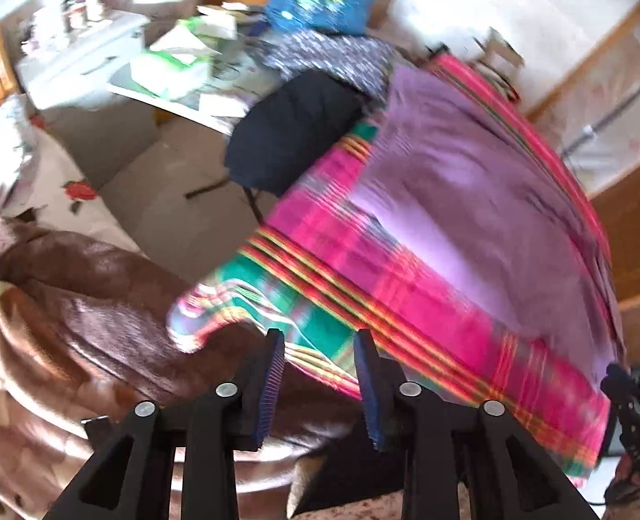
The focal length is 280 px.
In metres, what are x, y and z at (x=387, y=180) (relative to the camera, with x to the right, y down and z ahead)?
(0.059, -0.071, 0.236)

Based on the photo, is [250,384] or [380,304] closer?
[250,384]

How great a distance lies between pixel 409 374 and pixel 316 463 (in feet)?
0.729

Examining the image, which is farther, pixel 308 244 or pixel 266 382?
pixel 308 244

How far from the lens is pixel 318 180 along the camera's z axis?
236mm

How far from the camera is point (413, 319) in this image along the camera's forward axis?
0.215 meters

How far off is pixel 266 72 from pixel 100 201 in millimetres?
445

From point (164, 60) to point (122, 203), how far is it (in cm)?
71.3

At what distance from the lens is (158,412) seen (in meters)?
0.063

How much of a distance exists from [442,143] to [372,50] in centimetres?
34.2

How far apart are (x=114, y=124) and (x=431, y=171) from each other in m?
1.028

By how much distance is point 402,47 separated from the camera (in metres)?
1.035

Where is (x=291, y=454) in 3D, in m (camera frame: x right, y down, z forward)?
(-0.042, 0.284, 0.334)

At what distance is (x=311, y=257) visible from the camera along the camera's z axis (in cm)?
20.9

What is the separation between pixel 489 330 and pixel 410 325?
101 mm

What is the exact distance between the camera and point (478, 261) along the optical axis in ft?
0.789

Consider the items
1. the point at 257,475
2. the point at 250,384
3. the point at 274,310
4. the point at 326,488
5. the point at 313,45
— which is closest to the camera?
the point at 250,384

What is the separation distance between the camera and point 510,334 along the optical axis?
0.792 ft

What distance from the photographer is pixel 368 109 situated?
18.86 inches

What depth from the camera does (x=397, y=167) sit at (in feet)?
0.823

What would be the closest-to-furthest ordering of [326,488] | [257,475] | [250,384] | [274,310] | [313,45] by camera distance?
[250,384], [274,310], [326,488], [257,475], [313,45]

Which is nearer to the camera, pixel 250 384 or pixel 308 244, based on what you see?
pixel 250 384

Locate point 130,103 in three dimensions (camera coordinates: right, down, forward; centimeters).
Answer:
(-67.2, -55.8, 69.8)
